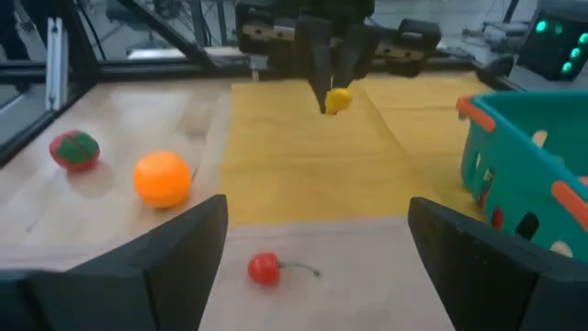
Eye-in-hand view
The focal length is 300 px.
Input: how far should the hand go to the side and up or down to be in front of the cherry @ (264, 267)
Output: Left: 0.032 metres and down: 0.097 metres
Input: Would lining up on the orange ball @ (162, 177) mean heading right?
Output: No
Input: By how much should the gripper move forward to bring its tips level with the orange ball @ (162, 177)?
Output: ~0.158 metres
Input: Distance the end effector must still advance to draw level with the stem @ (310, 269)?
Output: ~0.102 metres
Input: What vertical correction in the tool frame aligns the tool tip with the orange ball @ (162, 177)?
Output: Down: 0.054 metres
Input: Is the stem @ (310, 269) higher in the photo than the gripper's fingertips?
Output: No
